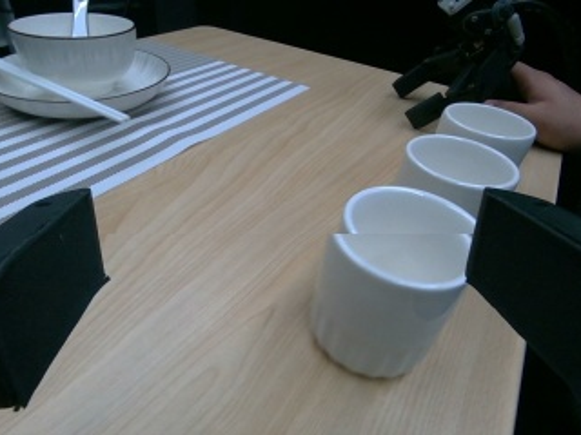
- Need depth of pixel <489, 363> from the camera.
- 20.9 centimeters
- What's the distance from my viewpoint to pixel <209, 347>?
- 19.3 centimeters
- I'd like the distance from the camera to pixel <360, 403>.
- 18.2 centimeters
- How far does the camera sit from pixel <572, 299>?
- 7.0 centimeters
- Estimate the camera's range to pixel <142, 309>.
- 20.5 centimeters
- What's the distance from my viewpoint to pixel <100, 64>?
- 35.4 centimeters
